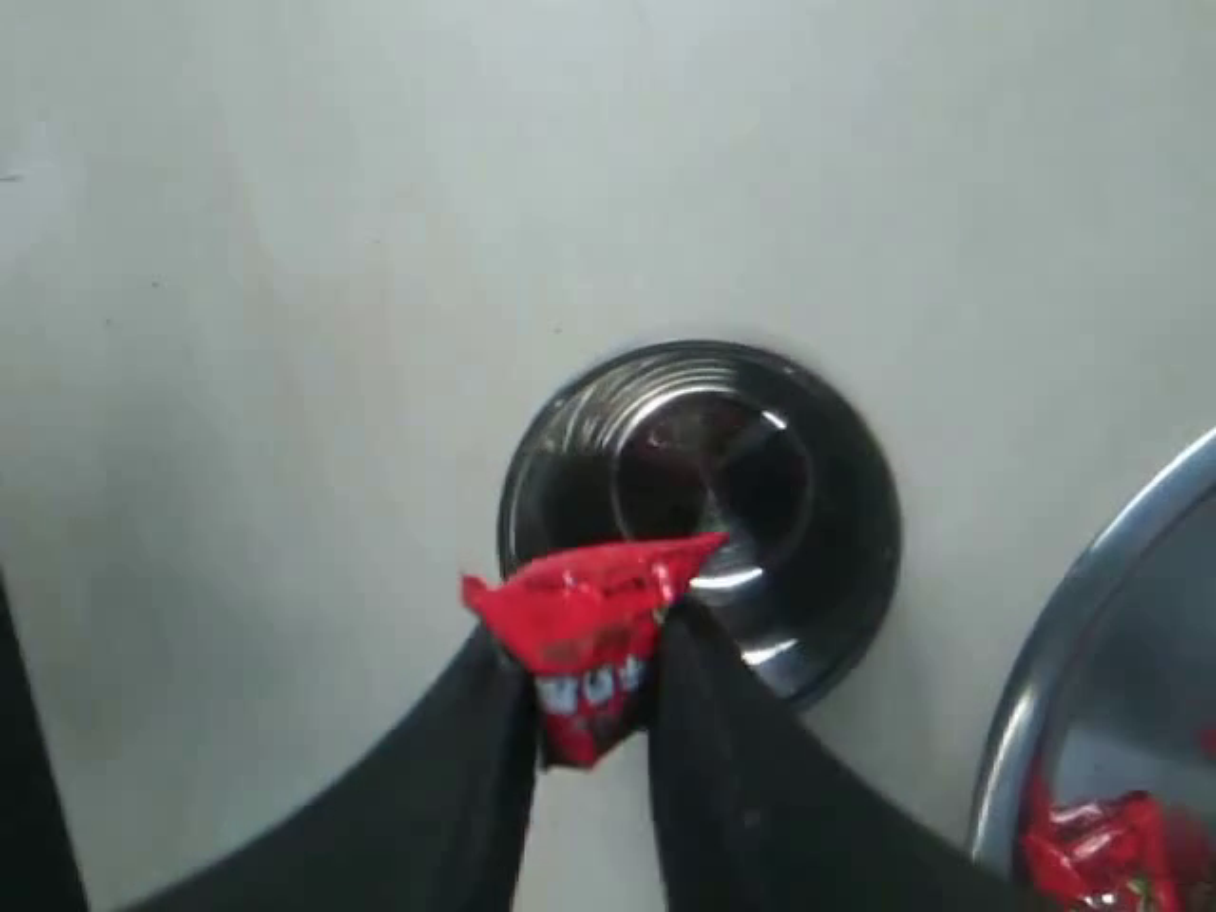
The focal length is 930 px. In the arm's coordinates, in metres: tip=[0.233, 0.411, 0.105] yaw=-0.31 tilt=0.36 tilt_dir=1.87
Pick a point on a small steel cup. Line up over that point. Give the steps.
Small steel cup: pixel (760, 477)
Spot straight below the gripper: (602, 665)
Offset right in the image ~ 0.017 m
Offset up in the image ~ 0.012 m
Image right, in the arm's axes = (cos(yaw), sin(yaw)) = (cos(-0.31), sin(-0.31)) = (0.952, -0.305)
Image up, in the arm's axes = (-sin(yaw), cos(yaw)) = (0.305, 0.952)
Move = offset right * image right + offset up * image up = 0.017 * (0.952, -0.305) + 0.012 * (0.305, 0.952) = (0.020, 0.006) m
New position = tip + move = (0.233, 0.411) + (0.020, 0.006) = (0.253, 0.417) m
Distance to move = sqrt(0.020**2 + 0.006**2) = 0.021 m
Lined up before moving (within 0.02 m)? 0.021 >= 0.02, so no
